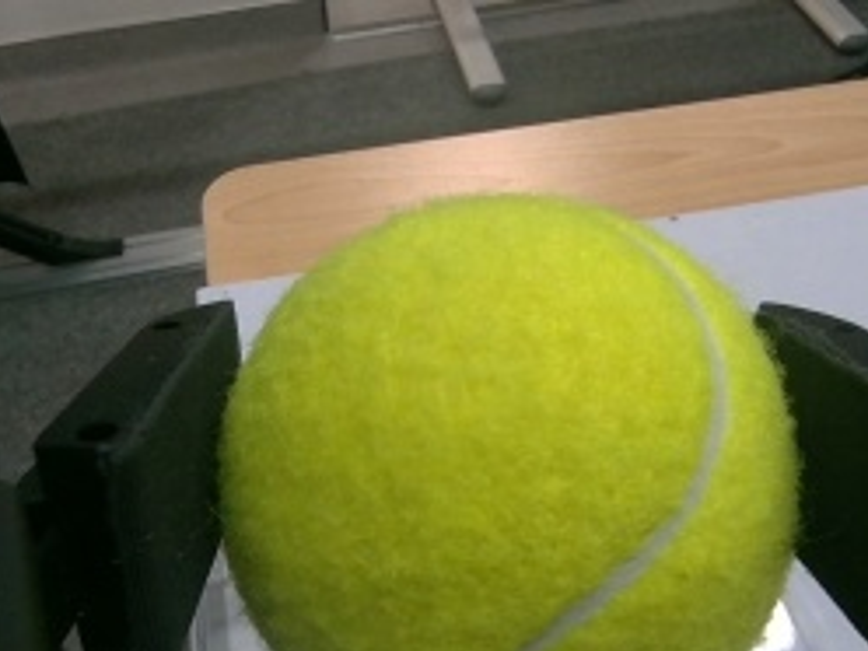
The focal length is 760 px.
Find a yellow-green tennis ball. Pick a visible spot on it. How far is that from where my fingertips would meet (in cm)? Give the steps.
Where the fingertips would meet: at (478, 387), depth ≈ 10.8 cm
Yellow-green tennis ball: at (512, 481), depth ≈ 7.7 cm
Ahead = object depth - fingertip depth = 7.7 - 10.8 = -3.1 cm
Right of the fingertips ≈ 0.2 cm
Down from the fingertips ≈ 1.1 cm
Total distance = √(ahead² + right² + down²) = √((-3.1)² + 0.2² + 1.1²) = 3.3 cm
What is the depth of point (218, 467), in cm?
9.7
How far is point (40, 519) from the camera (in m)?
0.079
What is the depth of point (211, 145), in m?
1.456
